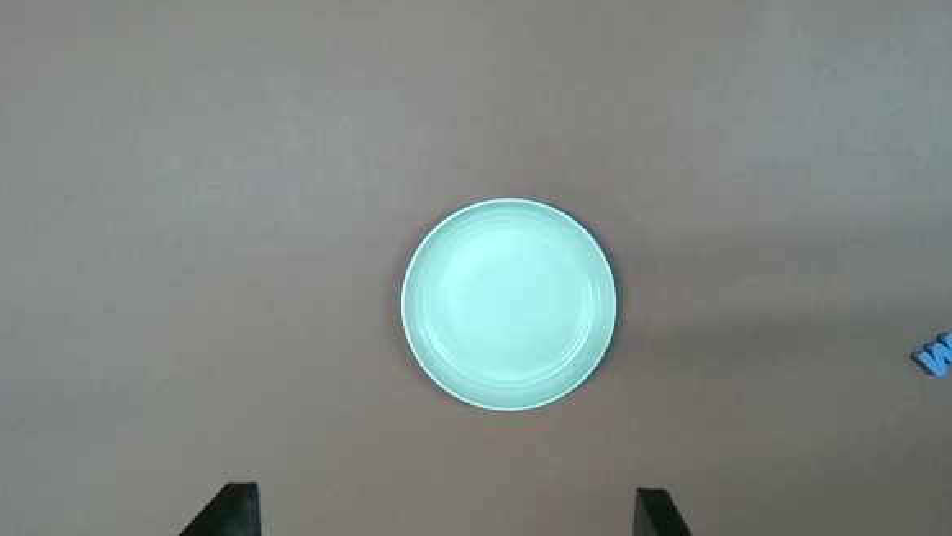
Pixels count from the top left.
Query: If you cut the photo in half but wanted to keep the blue zigzag letter, which half would you keep, right or left?
Result: right
Query: With the camera held level facing north, which way from centre lies the blue zigzag letter, west or east?
Result: east
